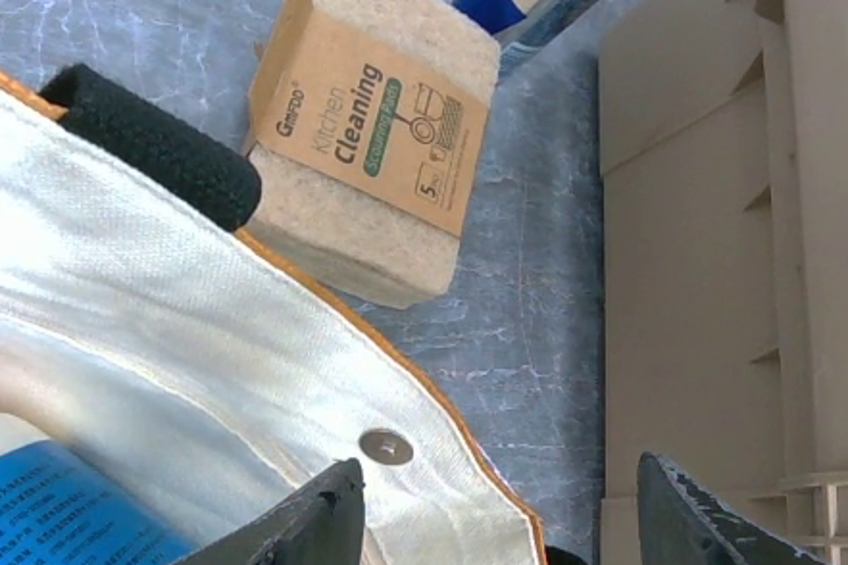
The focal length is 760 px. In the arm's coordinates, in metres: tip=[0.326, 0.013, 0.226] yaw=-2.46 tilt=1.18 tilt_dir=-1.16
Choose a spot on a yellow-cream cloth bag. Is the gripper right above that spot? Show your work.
Yellow-cream cloth bag: pixel (60, 293)
Where the gripper would land: (231, 523)
Error right in the image ≈ -0.078 m
Error up in the image ≈ 0.032 m
Image right, in the arm's axes = (cos(yaw), sin(yaw)) = (cos(-2.46), sin(-2.46)) = (-0.777, -0.630)
Image up, in the arm's axes = (-sin(yaw), cos(yaw)) = (0.630, -0.777)
Move = error right · image right + error up · image up = -0.078 · (-0.777, -0.630) + 0.032 · (0.630, -0.777) = (0.081, 0.024) m
Goal = tip + move = (0.326, 0.013) + (0.081, 0.024) = (0.407, 0.037) m
Distance to move = √(0.081² + 0.024²) = 0.084 m
Lined up (within 0.02 m)? 0.084 ≥ 0.02, so no
